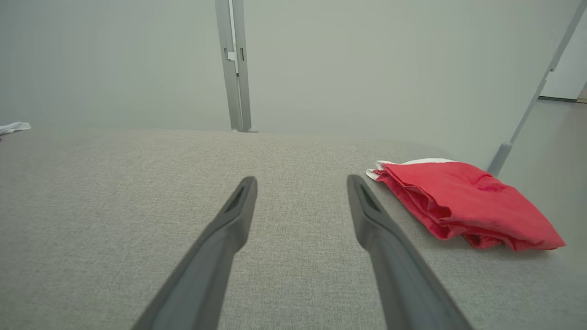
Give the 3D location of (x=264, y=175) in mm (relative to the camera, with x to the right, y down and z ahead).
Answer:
(-40, 16, 331)

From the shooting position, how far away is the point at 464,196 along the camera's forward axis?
0.803ft

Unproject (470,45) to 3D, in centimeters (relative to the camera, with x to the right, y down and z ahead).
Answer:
(53.0, -35.6, 64.6)

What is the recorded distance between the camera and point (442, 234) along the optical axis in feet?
0.741

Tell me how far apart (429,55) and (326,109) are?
0.346m

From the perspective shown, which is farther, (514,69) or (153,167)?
(514,69)

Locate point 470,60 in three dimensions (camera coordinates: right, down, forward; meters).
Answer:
(0.543, -0.319, 0.667)

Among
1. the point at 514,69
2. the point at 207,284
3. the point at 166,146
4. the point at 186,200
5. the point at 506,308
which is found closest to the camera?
the point at 207,284

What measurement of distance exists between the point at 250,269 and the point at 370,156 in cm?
28.5

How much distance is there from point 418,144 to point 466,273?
31.7cm

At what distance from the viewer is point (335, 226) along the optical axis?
0.841 ft

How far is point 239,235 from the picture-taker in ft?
0.272

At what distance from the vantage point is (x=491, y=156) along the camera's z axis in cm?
83.1

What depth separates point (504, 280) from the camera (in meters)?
0.210

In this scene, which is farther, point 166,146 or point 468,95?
point 468,95

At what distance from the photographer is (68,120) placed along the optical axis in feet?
2.717

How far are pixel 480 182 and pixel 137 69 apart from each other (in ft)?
3.083

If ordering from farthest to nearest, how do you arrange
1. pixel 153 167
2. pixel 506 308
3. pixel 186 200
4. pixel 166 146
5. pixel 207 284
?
pixel 166 146, pixel 153 167, pixel 186 200, pixel 506 308, pixel 207 284

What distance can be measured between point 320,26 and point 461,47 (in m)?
0.426

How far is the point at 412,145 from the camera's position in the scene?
472 mm

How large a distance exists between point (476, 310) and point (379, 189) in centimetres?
16.1

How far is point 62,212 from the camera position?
10.14 inches

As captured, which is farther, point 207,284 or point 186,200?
point 186,200
